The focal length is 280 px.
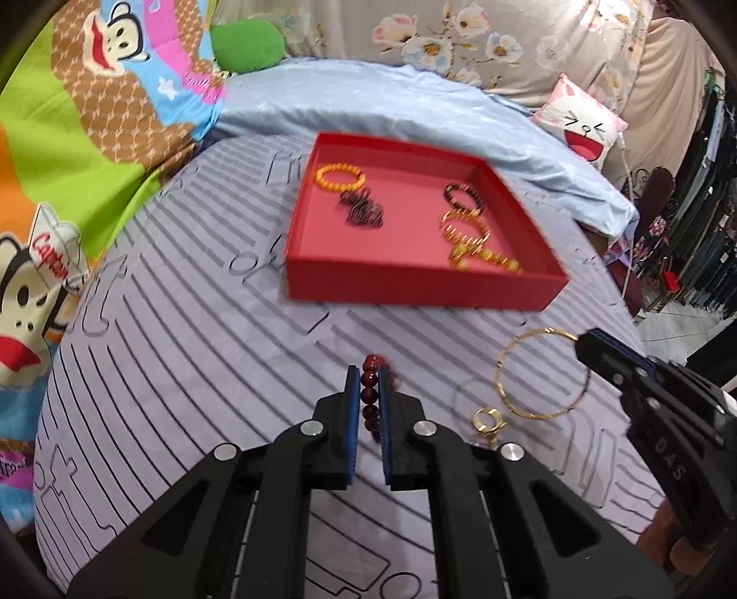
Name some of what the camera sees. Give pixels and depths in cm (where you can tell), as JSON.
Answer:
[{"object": "dark red bead bracelet", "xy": [370, 394]}, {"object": "gold bracelet", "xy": [463, 226]}, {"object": "striped grey cloth", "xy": [184, 323], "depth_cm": 18.9}, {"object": "red tray", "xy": [415, 288], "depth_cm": 20.8}, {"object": "small gold ring", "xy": [488, 420]}, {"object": "orange bead bracelet", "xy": [340, 178]}]

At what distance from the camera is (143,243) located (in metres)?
0.23

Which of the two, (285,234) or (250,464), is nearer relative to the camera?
(250,464)

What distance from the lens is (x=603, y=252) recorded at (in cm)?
69.6

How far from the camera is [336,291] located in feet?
0.67

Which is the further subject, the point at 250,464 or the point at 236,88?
the point at 236,88

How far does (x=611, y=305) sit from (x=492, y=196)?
0.23m

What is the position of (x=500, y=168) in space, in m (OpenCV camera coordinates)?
(0.288, -0.285, 0.519)

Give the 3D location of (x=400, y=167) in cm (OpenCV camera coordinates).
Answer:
(4.5, -18.5, 36.5)

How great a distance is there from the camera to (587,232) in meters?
0.60

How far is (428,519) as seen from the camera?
0.437 ft

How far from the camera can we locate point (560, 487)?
44 mm

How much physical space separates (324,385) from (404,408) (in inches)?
4.19

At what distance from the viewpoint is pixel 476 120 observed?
0.59 metres

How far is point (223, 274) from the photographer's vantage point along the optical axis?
0.22 m

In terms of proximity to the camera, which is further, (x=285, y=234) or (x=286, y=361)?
(x=285, y=234)

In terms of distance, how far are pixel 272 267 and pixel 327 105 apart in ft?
1.37

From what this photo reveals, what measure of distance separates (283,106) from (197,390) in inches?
20.11
